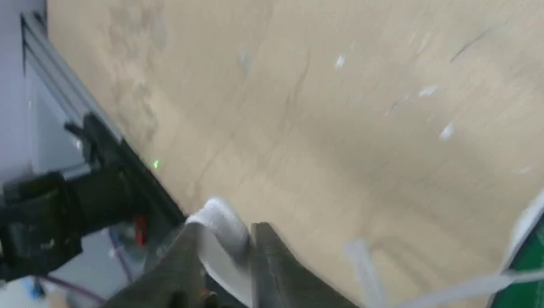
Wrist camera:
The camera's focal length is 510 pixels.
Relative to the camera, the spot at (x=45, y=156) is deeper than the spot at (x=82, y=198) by 27.8 cm.
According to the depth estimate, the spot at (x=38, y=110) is 71.9 cm from the camera.
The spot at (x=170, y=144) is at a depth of 45.6 cm.
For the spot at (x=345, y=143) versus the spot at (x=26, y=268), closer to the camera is the spot at (x=345, y=143).
